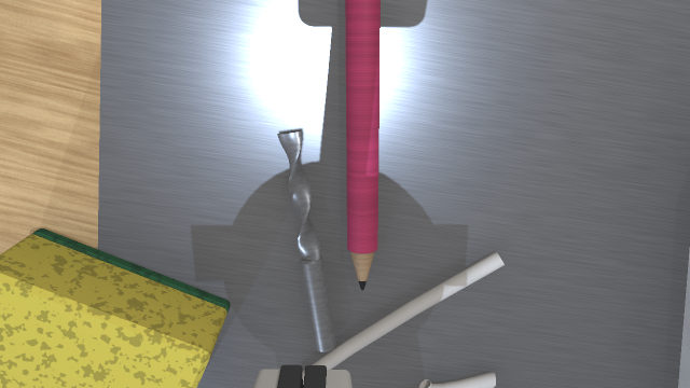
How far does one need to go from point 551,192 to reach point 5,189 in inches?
8.82

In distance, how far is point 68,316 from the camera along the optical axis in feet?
0.615

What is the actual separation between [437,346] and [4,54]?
214 millimetres

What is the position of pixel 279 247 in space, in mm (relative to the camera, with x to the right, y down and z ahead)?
(-28, 23, 225)

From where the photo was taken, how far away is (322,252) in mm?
225

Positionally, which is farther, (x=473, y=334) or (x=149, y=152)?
(x=473, y=334)

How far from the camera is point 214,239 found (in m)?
0.223

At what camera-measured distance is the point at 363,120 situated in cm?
19.6

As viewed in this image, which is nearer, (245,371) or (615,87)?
(615,87)

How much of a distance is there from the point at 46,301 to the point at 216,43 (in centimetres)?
11.1

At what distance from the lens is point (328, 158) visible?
21.3cm

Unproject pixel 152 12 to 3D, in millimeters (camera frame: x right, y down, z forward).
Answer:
(-71, -67, 196)

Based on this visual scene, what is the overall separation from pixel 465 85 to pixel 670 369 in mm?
166

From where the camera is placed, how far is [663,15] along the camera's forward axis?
198mm

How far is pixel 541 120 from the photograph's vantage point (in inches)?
8.24

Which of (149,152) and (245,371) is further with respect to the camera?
(245,371)

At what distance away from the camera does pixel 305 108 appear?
207 millimetres

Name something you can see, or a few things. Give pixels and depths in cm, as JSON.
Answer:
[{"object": "marker", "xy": [362, 130], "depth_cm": 19.7}, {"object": "sponge", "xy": [99, 320], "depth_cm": 18.8}]
